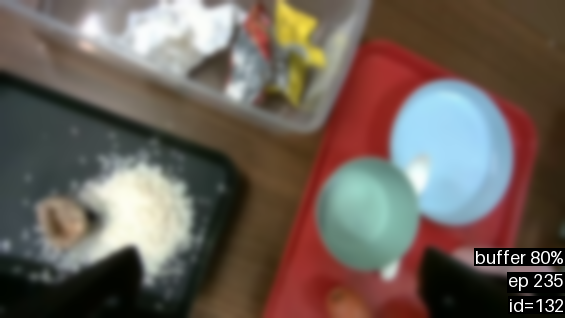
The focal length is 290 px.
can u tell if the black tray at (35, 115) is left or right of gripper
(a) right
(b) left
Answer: b
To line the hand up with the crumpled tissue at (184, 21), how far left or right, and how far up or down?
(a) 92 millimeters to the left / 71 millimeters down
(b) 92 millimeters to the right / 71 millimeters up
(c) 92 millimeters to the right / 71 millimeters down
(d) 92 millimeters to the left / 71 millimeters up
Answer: d
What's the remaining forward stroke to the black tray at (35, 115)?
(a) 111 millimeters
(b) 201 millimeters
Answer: b
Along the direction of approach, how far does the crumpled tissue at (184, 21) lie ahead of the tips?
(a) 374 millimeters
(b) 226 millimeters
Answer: b
